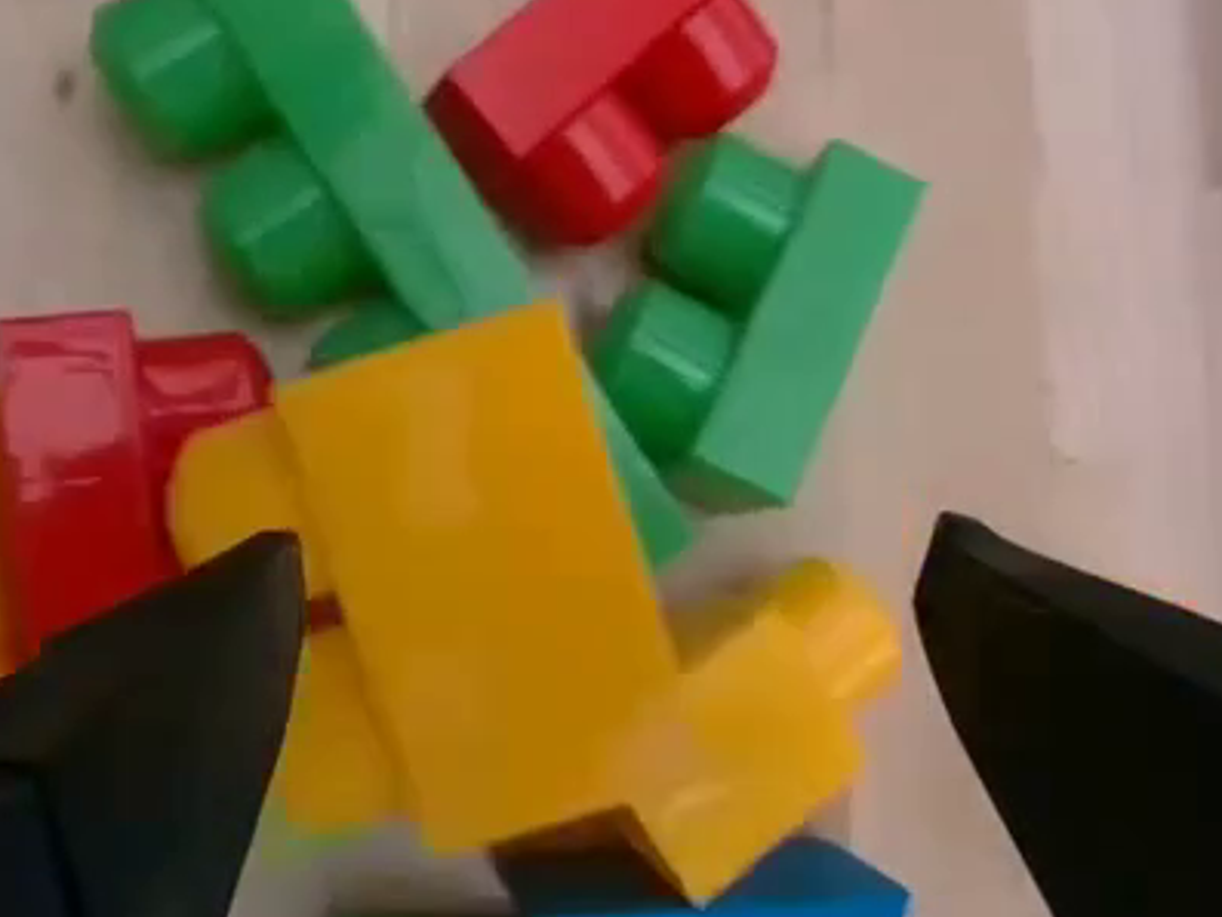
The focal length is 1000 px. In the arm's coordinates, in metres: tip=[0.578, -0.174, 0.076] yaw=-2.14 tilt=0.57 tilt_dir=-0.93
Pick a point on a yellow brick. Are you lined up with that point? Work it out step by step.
Yellow brick: at (469, 533)
Where the gripper would land: (567, 564)
Offset right in the image ≈ -0.012 m
Offset up in the image ≈ 0.003 m
Image right, in the arm's axes = (cos(yaw), sin(yaw)) = (cos(-2.14), sin(-2.14)) = (-0.539, -0.842)
Image up, in the arm's axes = (-sin(yaw), cos(yaw)) = (0.842, -0.539)
Move = offset right × image right + offset up × image up = -0.012 × (-0.539, -0.842) + 0.003 × (0.842, -0.539) = (0.009, 0.008) m
Target = tip + move = (0.578, -0.174) + (0.009, 0.008) = (0.587, -0.166) m
Length of the move = √(0.009² + 0.008²) = 0.012 m
Lined up (within 0.02 m)? 0.012 < 0.02, so yes
